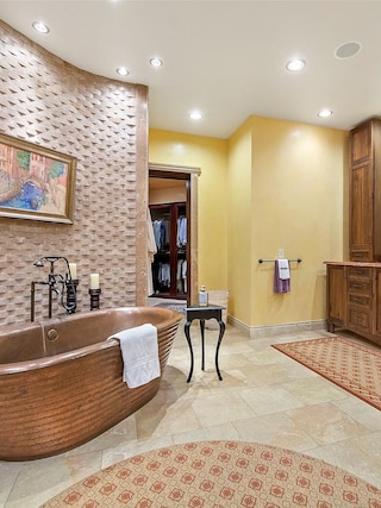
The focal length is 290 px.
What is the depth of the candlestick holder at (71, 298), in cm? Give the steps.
Edges: (72, 278), (69, 314)
Real size: about 32.1 cm
Size in the image = sqrt((72 - 69)^2 + (314 - 278)^2) = 36 px
Depth = focal length * real size / size in the image = 290 * 32.1 / 36 = 258.6 cm
